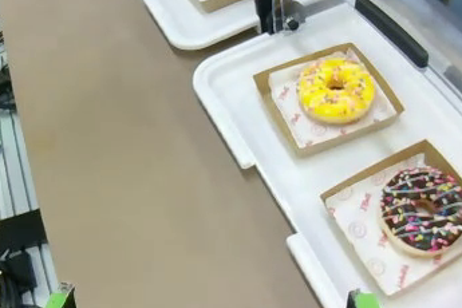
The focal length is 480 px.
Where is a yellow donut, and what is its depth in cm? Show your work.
Location: (336, 87)
Opposite edges: (297, 91), (374, 91)
Span in pixels = 374 - 297 = 77 px
True span ≈ 9.2 cm
Distance from the camera = focal length × true span / span in pixels = 480 × 9.2 / 77 = 57.4 cm
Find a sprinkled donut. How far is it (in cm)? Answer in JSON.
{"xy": [422, 204], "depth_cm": 43.7}
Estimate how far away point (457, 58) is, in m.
0.345
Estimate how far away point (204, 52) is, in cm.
67.5
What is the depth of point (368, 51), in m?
0.606
